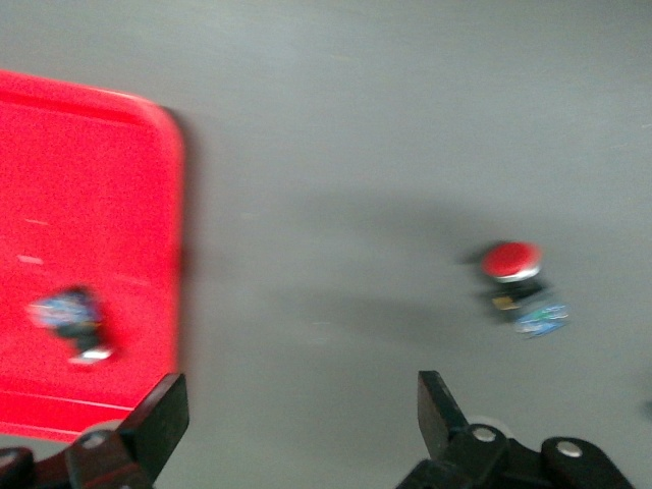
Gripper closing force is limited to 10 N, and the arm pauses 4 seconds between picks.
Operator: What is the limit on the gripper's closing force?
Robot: The gripper's closing force is limited to 10 N.
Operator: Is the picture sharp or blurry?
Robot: Blurry, as if from motion
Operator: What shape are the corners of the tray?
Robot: Rounded
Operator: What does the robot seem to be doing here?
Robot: It seems to be moving small push-button-like parts between the grey surface and the tray.
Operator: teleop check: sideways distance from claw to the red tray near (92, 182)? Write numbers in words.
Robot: Left one hundred eighty-six millimetres.
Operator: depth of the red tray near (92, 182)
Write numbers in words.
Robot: Three hundred twenty-five millimetres.
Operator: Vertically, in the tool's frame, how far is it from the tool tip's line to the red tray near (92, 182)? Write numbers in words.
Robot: Up one hundred two millimetres.
